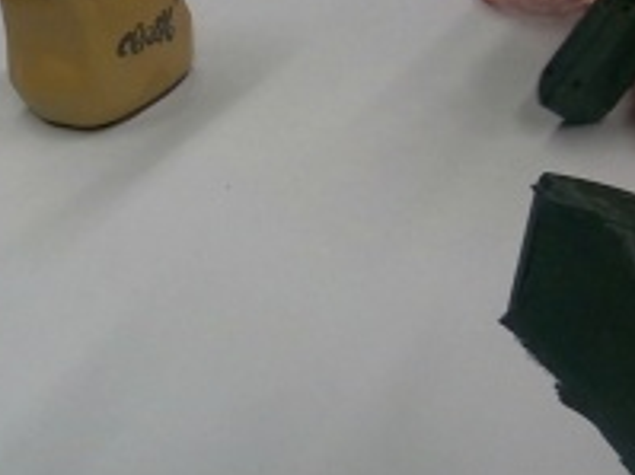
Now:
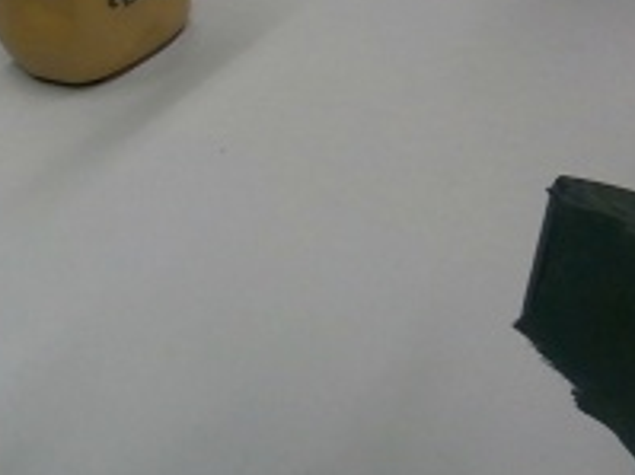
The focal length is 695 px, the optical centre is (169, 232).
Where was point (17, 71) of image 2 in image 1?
[31, 117]
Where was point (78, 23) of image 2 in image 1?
[89, 72]
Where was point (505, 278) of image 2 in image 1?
[493, 300]
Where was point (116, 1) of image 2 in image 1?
[125, 50]
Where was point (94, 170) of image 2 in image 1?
[106, 207]
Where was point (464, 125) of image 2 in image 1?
[452, 160]
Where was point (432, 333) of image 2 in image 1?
[427, 351]
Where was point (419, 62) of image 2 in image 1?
[409, 102]
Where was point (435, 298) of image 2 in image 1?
[429, 319]
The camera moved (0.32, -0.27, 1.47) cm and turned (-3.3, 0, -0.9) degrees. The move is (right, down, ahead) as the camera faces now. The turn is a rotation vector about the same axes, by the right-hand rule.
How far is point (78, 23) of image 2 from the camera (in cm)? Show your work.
Same point in image 1: (89, 72)
Lens distortion: small
With the camera's turn undone = (89, 72) rotated by (3.3, 0, 0.9) degrees = (91, 28)
Shift in x = 91 - 78 = 13 px
Pixels from centre = 91 - 169 = -78 px
Depth = (focal length * move right - pixels from centre * move ahead) / shift = (695 * 0.32 - (-78) * 1.47) / 13 = (222.4 - (-114.66)) / 13 = 337.06 / 13 = 25.9 cm
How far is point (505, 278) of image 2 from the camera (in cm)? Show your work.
Same point in image 1: (493, 300)
Lens distortion: small
With the camera's turn undone = (493, 300) rotated by (3.3, 0, 0.9) degrees = (491, 265)
Shift in x = 491 - 505 = -14 px
Pixels from centre = 491 - 169 = 322 px
Depth = (focal length * move right - pixels from centre * move ahead) / shift = (695 * 0.32 - 322 * 1.47) / (-14) = (222.4 - 473.34) / (-14) = -250.94 / (-14) = 17.9 cm
